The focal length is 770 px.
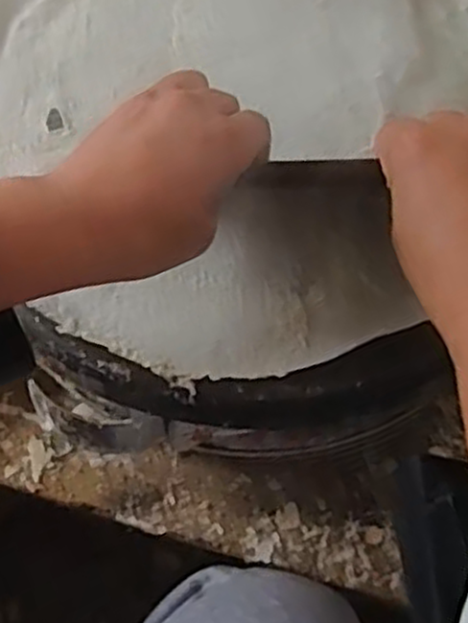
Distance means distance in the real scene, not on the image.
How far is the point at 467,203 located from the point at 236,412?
0.15 meters

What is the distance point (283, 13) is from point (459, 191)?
0.21m

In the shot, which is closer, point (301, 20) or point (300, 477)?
point (301, 20)

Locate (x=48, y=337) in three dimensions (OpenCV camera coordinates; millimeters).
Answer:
(-95, 13, 389)

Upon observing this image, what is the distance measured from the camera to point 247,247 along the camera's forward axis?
1.322ft

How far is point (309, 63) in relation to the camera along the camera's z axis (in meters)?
0.44

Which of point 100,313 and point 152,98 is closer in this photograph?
point 152,98

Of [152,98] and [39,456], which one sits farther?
[39,456]

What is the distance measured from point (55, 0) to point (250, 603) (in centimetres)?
38.6

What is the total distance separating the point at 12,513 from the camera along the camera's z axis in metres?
0.89

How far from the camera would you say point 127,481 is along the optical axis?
509 millimetres

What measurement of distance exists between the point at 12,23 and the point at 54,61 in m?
0.05

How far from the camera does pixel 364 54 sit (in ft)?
1.45

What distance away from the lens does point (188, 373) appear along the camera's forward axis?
383 mm

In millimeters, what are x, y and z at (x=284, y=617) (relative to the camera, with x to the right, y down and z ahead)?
(26, 168, 452)

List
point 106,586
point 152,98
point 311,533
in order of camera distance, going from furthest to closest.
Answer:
point 106,586 > point 311,533 > point 152,98

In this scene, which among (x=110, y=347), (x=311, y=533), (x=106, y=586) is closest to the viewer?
(x=110, y=347)

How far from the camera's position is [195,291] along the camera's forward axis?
0.40 m

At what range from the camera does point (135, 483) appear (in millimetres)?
508

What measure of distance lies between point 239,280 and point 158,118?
0.11 metres

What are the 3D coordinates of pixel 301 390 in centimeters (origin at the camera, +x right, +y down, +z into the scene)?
(3.2, 3.7, 38.2)

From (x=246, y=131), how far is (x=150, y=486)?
0.856ft

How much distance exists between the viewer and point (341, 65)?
44.1 centimetres
